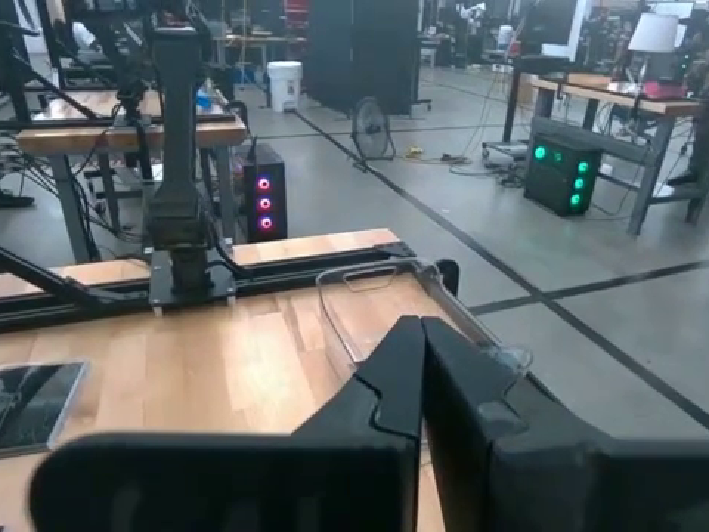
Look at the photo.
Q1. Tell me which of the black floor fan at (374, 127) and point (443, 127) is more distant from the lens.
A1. point (443, 127)

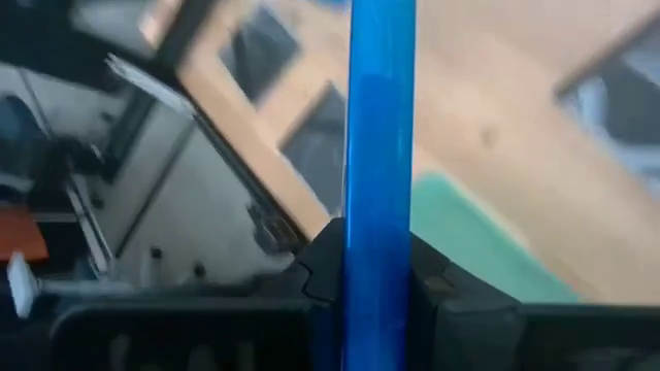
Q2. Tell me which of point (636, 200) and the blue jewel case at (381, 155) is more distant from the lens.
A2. point (636, 200)

